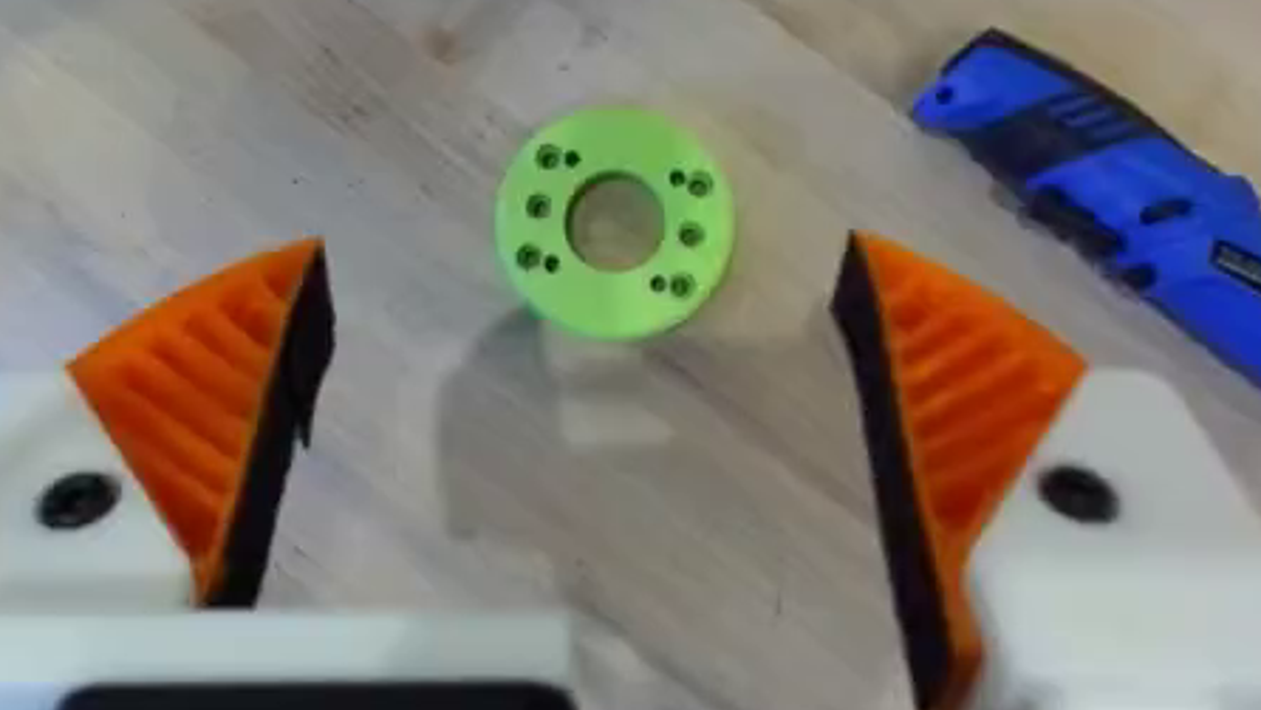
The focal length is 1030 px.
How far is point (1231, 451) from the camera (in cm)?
38.5
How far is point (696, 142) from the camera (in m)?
0.390
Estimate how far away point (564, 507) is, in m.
0.393
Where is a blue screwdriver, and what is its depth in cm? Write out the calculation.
Position in the image: (1188, 270)
Endpoints: (1157, 307), (1249, 185)
Size in the image = √((1249 − 1157)² + (307 − 185)²) = 153 px
True size ≈ 5.3 cm
Depth = focal length × true size / size in the image = 1030 × 5.3 / 153 = 35.7 cm
